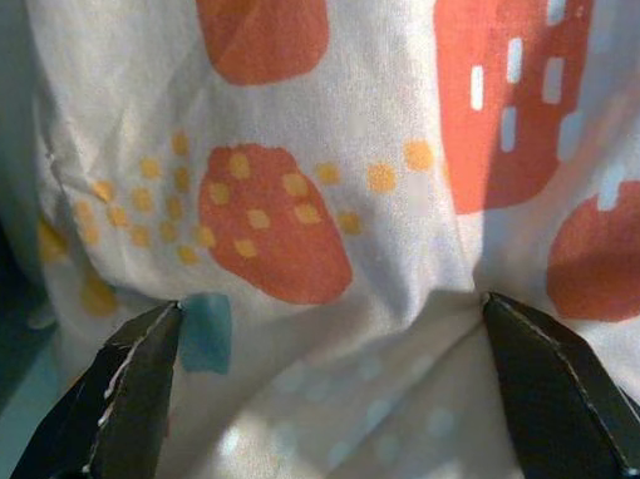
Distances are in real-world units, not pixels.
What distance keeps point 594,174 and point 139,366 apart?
92 mm

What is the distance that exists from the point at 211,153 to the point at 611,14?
74 mm

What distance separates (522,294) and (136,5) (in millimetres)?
94

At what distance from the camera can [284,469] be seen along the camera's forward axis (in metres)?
0.104

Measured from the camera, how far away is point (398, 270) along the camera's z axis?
0.101 metres

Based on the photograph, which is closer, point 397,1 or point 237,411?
point 397,1

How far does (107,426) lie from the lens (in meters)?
0.072

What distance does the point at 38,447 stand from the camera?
0.068m

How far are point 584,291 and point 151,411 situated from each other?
0.085 metres

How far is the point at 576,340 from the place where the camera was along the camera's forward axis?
89 millimetres

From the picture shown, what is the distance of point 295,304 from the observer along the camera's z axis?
0.107 metres

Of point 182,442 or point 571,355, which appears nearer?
point 571,355

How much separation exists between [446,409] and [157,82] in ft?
0.285

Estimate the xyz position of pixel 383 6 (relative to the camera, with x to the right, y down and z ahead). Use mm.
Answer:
(10, -37, 81)

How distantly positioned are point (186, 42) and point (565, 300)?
0.089 metres

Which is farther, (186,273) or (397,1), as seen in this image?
(186,273)

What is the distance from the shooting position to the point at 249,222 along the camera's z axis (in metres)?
0.102

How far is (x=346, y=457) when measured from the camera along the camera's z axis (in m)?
0.105

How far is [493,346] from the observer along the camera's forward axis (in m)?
0.104

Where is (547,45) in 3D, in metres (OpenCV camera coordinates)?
(0.040, -0.034, 0.091)

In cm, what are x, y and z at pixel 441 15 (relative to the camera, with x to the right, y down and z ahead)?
(2.0, -3.7, 8.4)
